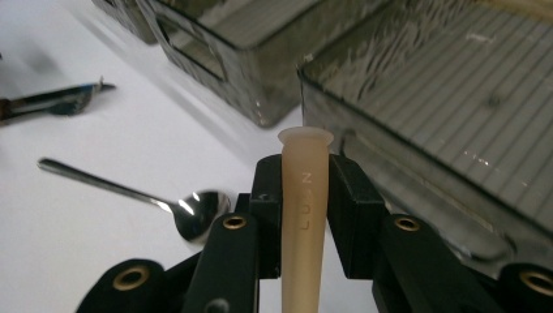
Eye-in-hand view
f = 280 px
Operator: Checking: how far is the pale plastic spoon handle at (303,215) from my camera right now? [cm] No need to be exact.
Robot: 8
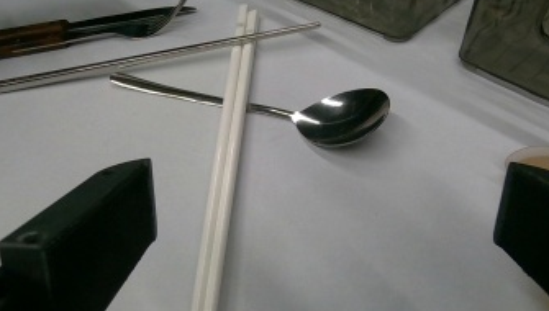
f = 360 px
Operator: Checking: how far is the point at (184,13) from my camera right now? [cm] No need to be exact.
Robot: 29
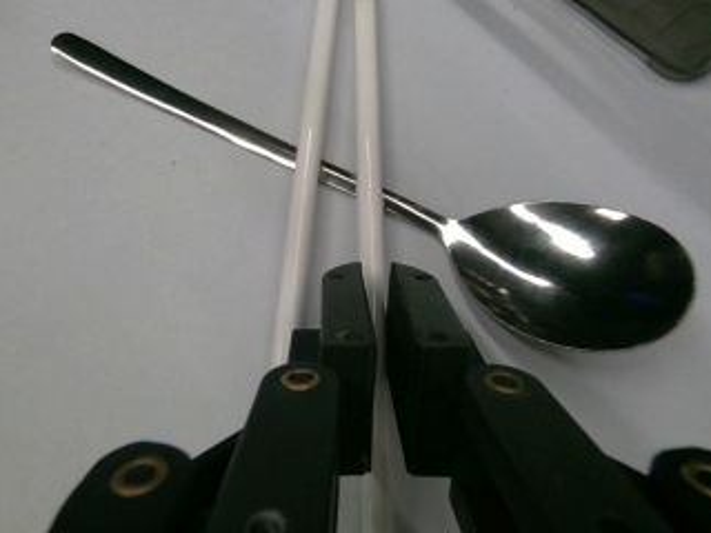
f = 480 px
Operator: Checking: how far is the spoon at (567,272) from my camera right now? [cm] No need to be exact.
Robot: 11
